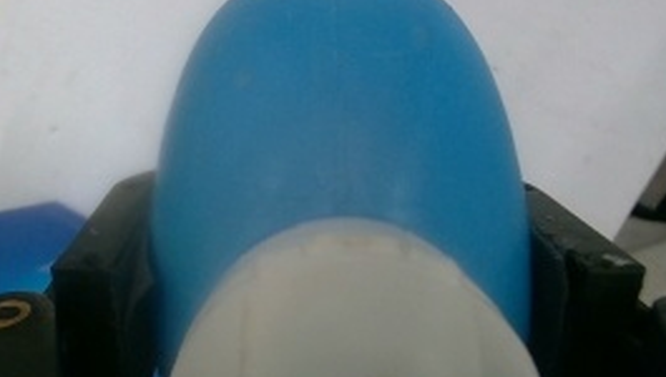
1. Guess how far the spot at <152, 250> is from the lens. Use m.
about 0.083 m
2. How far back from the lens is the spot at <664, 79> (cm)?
about 37.1 cm
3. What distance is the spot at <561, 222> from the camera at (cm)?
about 9.2 cm
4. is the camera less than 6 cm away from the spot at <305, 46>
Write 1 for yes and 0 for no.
0
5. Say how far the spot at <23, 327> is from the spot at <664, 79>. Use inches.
about 15.9 in
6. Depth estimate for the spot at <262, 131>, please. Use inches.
about 3.0 in
